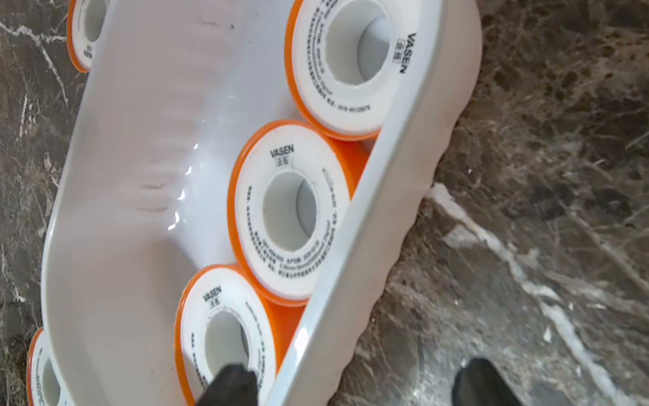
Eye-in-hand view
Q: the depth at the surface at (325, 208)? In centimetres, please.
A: Its depth is about 18.4cm.
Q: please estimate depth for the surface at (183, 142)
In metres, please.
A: Its depth is about 0.266m.
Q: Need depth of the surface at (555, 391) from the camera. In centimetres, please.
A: Its depth is about 15.9cm.
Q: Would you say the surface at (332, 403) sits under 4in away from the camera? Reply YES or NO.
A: NO
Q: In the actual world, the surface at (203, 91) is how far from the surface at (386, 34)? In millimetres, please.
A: Roughly 127mm.
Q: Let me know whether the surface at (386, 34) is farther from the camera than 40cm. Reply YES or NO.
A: NO
